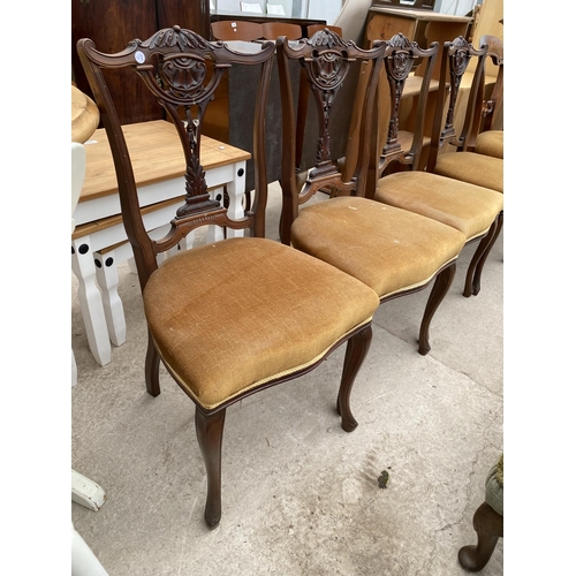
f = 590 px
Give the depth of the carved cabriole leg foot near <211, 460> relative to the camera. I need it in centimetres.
160.1 cm.
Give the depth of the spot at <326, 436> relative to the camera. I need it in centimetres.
204.5 cm.
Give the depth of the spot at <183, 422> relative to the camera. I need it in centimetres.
205.7 cm.
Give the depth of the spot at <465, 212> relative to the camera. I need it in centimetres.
232.8 cm.
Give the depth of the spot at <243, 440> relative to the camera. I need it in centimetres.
201.4 cm.
